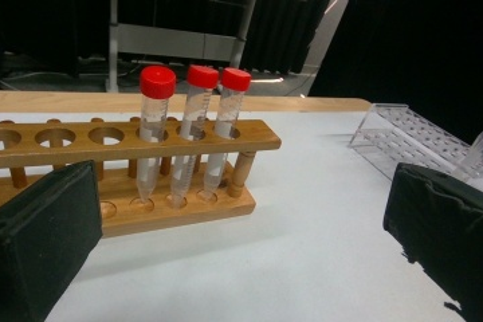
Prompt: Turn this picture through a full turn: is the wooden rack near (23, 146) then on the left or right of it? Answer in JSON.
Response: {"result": "left"}

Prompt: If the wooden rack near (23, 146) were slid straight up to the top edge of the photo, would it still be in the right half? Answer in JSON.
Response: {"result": "no"}

